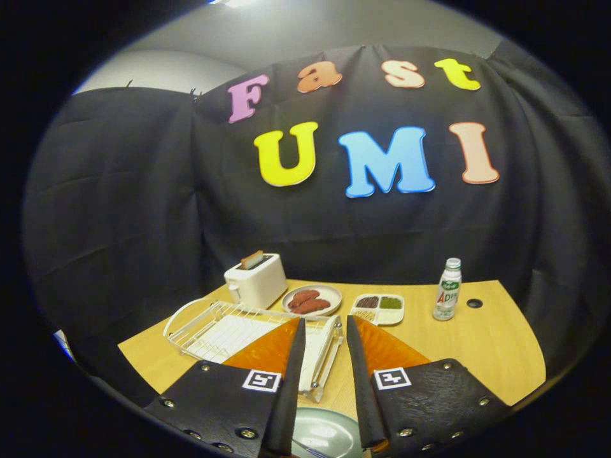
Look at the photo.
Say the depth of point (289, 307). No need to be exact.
636 mm.
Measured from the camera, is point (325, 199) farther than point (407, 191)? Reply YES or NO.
YES.
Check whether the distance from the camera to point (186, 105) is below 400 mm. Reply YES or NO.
NO.
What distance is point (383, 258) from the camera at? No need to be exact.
794 mm.
